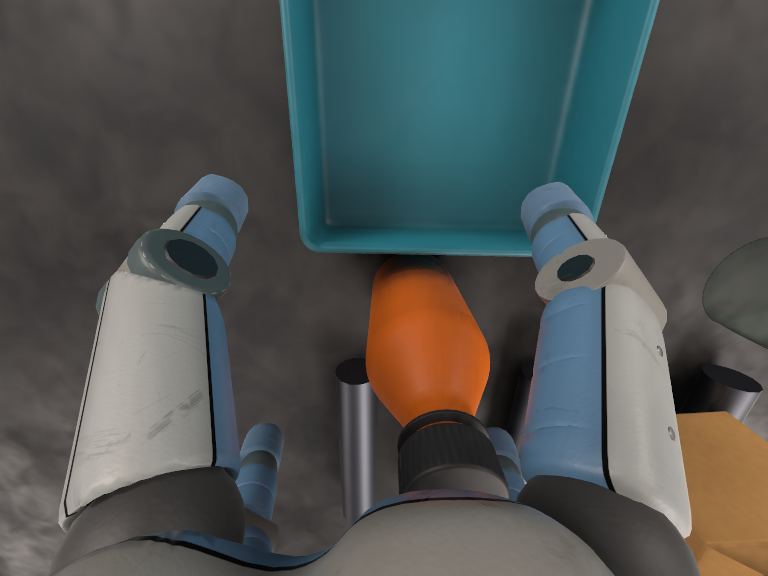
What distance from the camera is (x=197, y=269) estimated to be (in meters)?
0.073

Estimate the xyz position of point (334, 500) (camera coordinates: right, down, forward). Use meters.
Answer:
(-0.051, 0.218, 0.316)

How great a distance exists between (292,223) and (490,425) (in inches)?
9.35

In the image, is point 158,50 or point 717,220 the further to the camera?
point 717,220

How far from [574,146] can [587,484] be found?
17.9 cm

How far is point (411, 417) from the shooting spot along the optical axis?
0.103 metres

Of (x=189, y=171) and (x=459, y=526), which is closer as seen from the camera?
(x=459, y=526)

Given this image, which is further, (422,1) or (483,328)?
(483,328)

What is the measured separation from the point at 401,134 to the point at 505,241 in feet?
0.285

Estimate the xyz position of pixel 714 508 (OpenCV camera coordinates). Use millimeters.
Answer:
(178, 119, 166)

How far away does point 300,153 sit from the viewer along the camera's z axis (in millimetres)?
144

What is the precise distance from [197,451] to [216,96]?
20.0 cm

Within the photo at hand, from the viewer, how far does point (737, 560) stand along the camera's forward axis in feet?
0.490

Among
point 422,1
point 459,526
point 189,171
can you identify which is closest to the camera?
point 459,526

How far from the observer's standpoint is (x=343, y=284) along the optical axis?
222 millimetres

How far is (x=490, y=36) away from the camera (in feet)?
0.533

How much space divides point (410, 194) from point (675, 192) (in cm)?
16.9

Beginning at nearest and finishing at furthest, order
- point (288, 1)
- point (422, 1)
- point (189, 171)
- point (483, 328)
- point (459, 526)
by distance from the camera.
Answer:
1. point (459, 526)
2. point (288, 1)
3. point (422, 1)
4. point (189, 171)
5. point (483, 328)

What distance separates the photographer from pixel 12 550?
1.161 ft

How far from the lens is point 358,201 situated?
0.642 ft

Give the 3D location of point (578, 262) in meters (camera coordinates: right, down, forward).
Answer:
(0.047, -0.006, 0.075)

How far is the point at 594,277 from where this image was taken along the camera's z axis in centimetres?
6.8

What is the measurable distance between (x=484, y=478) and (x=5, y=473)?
0.475 metres
